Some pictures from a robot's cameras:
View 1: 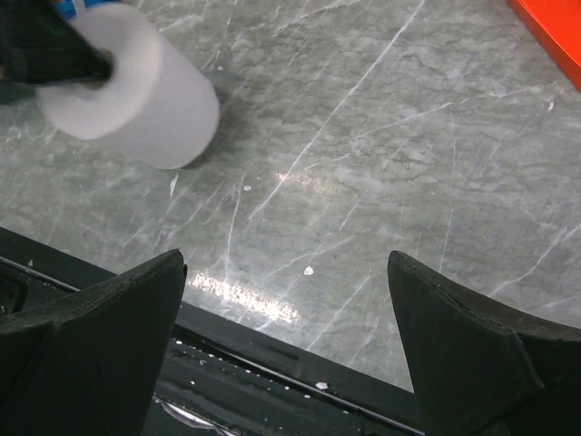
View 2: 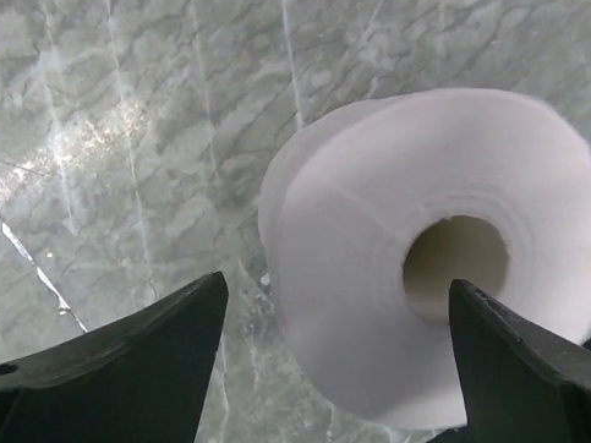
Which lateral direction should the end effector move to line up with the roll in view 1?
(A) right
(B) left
(B) left
